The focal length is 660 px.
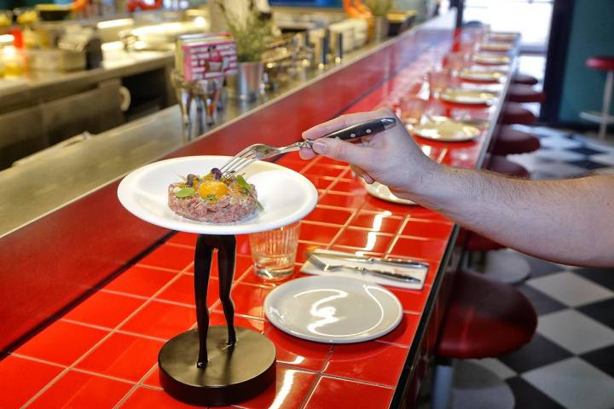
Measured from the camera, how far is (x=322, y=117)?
3.14 meters

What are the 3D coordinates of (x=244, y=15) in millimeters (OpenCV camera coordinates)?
(-273, -823, 2885)

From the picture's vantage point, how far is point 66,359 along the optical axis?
1267 millimetres

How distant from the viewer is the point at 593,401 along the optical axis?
2768 millimetres

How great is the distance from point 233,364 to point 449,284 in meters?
1.01

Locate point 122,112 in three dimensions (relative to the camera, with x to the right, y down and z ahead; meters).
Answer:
(-1.30, -0.65, 4.66)

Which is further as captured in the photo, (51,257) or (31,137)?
(31,137)

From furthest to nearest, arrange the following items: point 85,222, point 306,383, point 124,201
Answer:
point 85,222 > point 306,383 > point 124,201

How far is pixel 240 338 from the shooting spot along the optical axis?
125cm

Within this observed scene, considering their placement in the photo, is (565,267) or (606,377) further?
(565,267)

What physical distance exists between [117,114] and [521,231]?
353 centimetres

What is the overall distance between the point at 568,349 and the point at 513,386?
45 centimetres

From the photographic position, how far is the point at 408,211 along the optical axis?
2.05 meters

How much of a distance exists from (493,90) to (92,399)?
3301 mm

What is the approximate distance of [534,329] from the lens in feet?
6.56

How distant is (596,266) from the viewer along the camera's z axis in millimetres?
1480

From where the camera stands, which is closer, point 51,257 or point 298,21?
point 51,257

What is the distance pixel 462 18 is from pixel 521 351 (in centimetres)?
606

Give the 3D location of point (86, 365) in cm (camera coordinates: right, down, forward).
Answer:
(-41, 30, 124)

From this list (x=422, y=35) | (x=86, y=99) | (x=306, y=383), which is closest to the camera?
(x=306, y=383)

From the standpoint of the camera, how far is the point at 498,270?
400cm

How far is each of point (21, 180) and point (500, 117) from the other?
313 cm

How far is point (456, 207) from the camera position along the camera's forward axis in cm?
138
